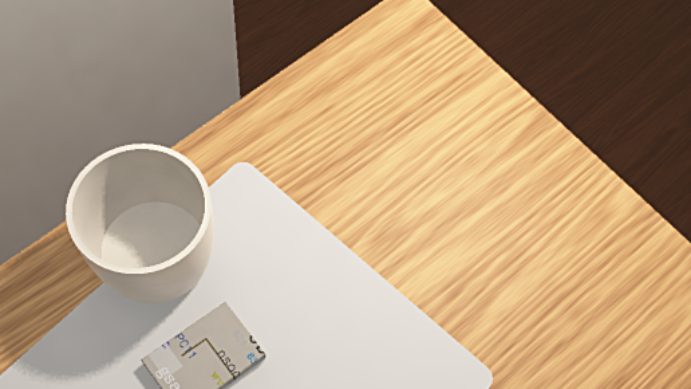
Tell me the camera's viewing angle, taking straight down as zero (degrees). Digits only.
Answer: 27
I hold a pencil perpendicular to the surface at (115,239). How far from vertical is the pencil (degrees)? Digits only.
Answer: 0
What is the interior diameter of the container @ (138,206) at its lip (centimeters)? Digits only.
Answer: 10
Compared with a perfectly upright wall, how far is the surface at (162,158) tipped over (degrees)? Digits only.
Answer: 1
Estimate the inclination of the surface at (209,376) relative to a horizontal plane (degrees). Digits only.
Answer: 0
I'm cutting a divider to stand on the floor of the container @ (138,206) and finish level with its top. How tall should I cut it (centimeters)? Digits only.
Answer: 8
